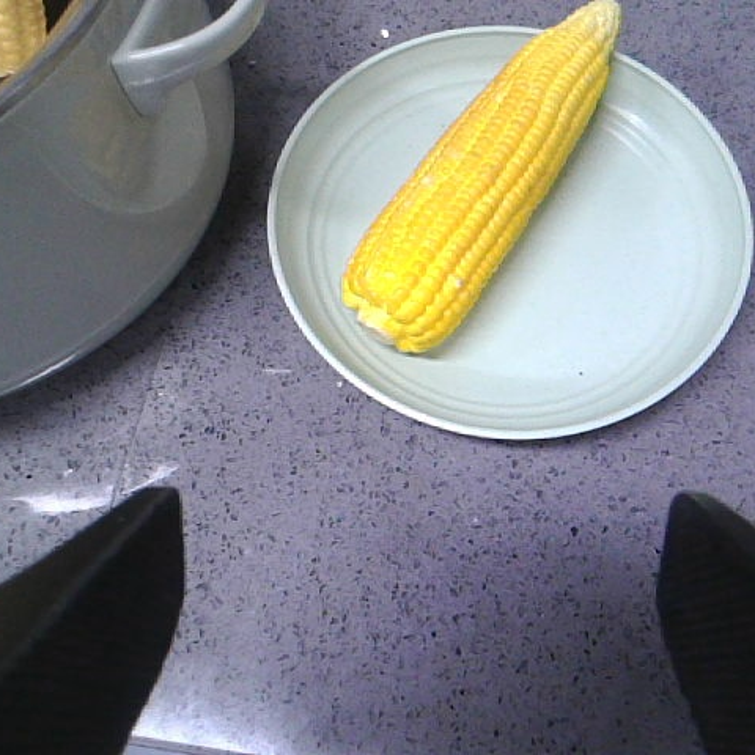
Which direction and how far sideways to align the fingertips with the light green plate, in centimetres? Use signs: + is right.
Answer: 8
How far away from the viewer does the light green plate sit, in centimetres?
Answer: 33
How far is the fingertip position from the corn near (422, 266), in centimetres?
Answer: 18
